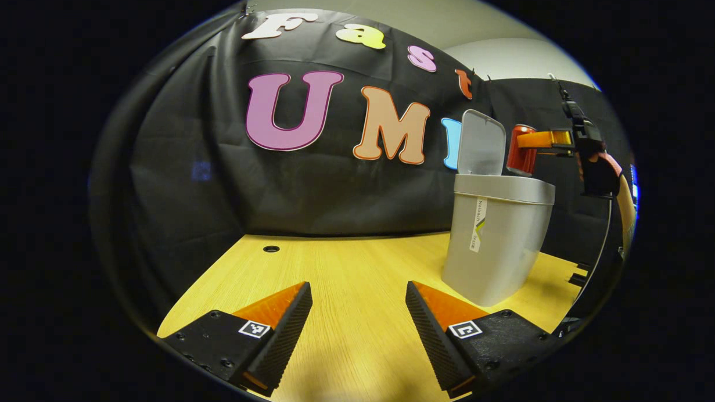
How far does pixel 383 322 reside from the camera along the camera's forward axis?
0.774 ft

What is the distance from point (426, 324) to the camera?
0.080 metres

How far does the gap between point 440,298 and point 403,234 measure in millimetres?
639

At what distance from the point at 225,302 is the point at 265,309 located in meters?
0.255

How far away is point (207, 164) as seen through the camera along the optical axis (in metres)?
0.420

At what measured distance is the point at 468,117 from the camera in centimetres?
33.0

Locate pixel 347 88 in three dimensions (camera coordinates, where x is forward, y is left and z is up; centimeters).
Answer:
(49.1, 3.2, 40.7)

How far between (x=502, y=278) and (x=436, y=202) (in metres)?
0.488

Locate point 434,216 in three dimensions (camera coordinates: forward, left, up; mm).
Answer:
(707, -312, -68)

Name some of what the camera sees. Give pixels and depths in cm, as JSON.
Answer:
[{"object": "bin", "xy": [496, 241], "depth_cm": 24.8}, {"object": "bare wooden desktop", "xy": [349, 264], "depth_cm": 45.4}, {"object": "open lid", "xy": [481, 144], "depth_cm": 35.6}]

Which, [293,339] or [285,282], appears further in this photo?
[285,282]

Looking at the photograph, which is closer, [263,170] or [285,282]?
[285,282]

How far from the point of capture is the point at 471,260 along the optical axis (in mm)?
305

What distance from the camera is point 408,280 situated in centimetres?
38.2

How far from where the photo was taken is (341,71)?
18.29 inches

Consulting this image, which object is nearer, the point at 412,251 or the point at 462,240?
the point at 462,240

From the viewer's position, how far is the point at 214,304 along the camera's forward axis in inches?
7.76

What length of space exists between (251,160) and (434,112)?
2.286 feet
